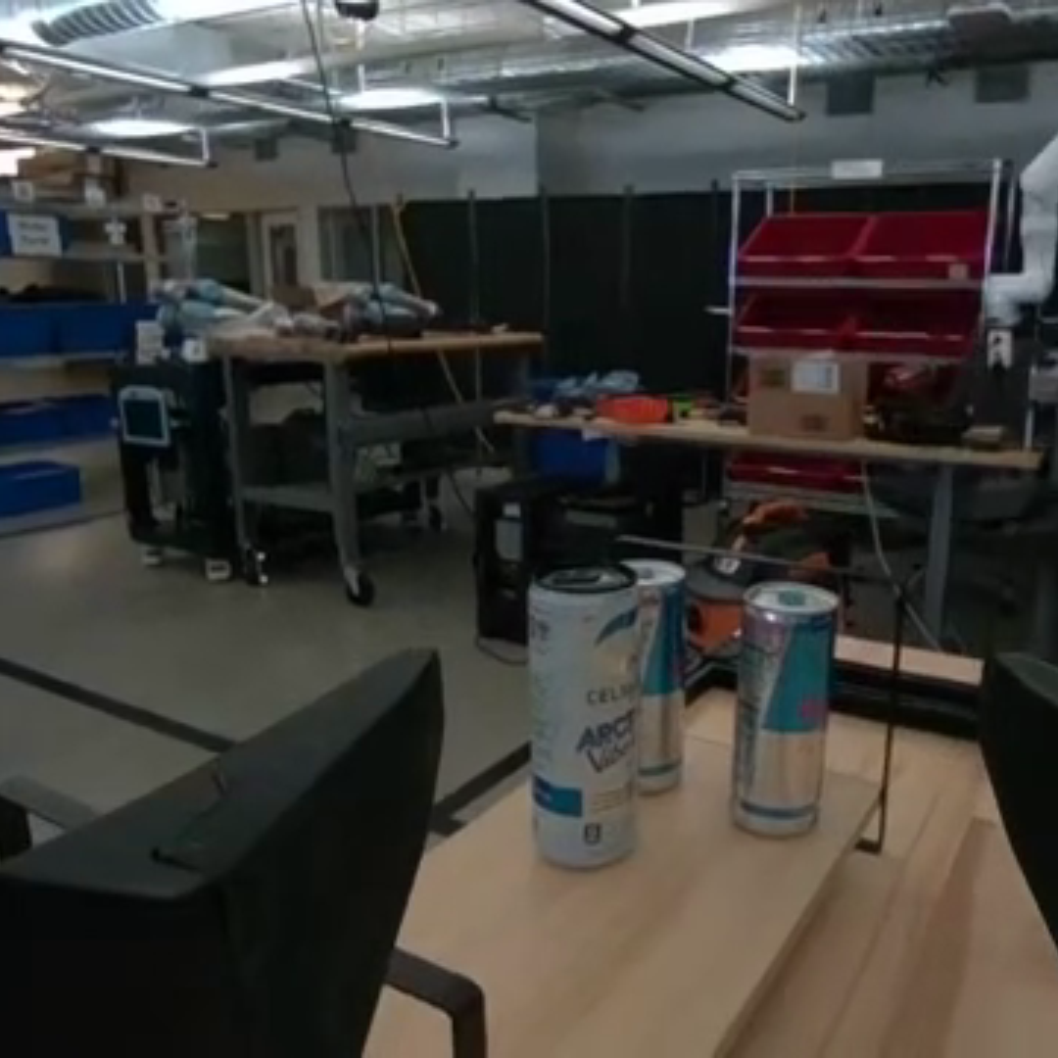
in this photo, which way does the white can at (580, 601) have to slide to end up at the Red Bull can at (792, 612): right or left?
Right.

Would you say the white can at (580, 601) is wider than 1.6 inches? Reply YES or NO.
YES.

